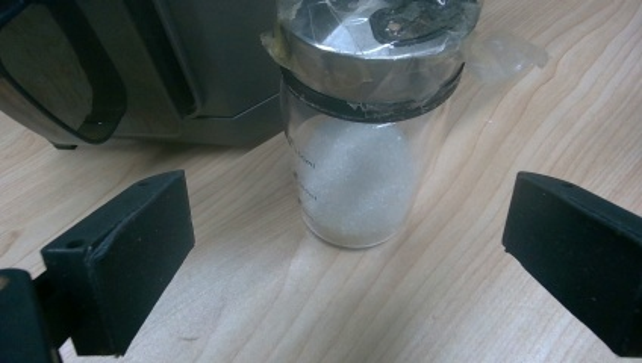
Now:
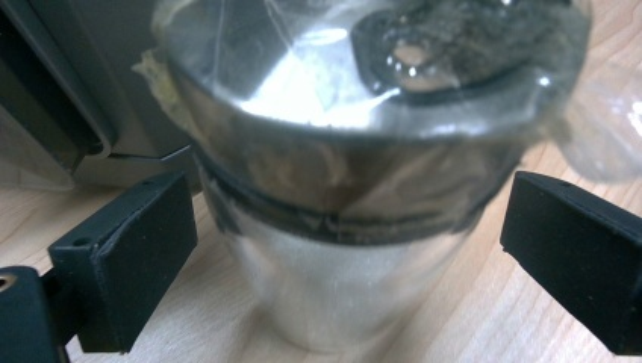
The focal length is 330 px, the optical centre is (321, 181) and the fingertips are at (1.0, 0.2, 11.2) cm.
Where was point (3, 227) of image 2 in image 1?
[114, 177]
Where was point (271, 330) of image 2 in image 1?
[314, 237]
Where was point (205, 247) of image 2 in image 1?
[261, 185]
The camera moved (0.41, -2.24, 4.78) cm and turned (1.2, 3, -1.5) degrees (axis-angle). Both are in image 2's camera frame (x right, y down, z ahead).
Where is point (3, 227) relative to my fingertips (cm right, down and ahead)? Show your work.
Same point in image 1: (114, 177)
Lens distortion: small
With the camera's turn undone = (114, 177) rotated by (-1.2, -3, 1.5) degrees = (89, 178)
Shift in x = 89 - 3 = 86 px
Pixels from centre = 89 - 321 = -232 px
Depth = (focal length × move right - pixels from centre × move ahead) / shift = (330 × 0.41 - (-232) × 4.78) / 86 = (135.3 - (-1108.96)) / 86 = 1244.26 / 86 = 14.5 cm
Right of the camera = (x - centre x) × depth / focal length = (3 - 321) × 14.5 / 330 = -14.0 cm
Down from the camera = (y - centre y) × depth / focal length = (227 - 181) × 14.5 / 330 = 2.0 cm
Offset = (right, down, depth) - fingertips = (-14.0, 2.0, 14.5) - (1.0, 0.2, 11.2) = (-15.0, 1.8, 3.3) cm
Would closing now pinch that exact spot? no
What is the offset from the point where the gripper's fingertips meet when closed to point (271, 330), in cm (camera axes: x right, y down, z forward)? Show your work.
Same point in image 1: (314, 237)
Lens distortion: small
With the camera's turn undone = (314, 237) rotated by (-1.2, -3, 1.5) degrees = (295, 244)
Shift in y = 244 - 330 = -86 px
Pixels from centre = 244 - 181 = 63 px
Depth = (focal length × move down - pixels from centre × move ahead) / shift = (330 × (-2.24) - 63 × 4.78) / (-86) = (-739.2 - 301.14) / (-86) = -1040.34 / (-86) = 12.1 cm
Right of the camera = (x - centre x) × depth / focal length = (271 - 321) × 12.1 / 330 = -1.8 cm
Down from the camera = (y - centre y) × depth / focal length = (330 - 181) × 12.1 / 330 = 5.5 cm
Offset = (right, down, depth) - fingertips = (-1.8, 5.5, 12.1) - (1.0, 0.2, 11.2) = (-2.8, 5.3, 0.9) cm
Would closing now pinch that exact spot? no
